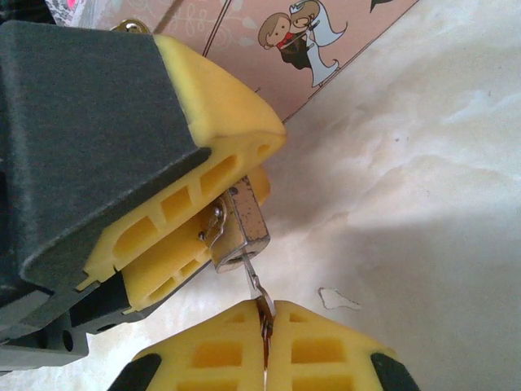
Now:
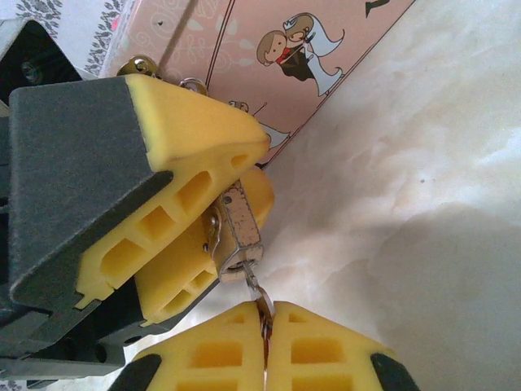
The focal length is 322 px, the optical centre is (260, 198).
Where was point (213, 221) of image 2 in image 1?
moved
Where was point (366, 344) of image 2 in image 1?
on the gripper
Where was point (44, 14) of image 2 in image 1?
out of view
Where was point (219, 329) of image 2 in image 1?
on the gripper
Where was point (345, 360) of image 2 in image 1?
on the gripper
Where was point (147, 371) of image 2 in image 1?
on the gripper
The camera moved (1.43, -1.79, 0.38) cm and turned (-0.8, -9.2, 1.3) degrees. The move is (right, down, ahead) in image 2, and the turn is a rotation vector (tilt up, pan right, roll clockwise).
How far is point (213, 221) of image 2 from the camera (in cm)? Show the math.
In image 1: it moved, so can't triangulate
Estimated depth ~ 9.7 cm
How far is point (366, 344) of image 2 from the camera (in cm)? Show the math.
In image 1: it moves with the camera, so can't triangulate
Estimated depth ~ 6.7 cm
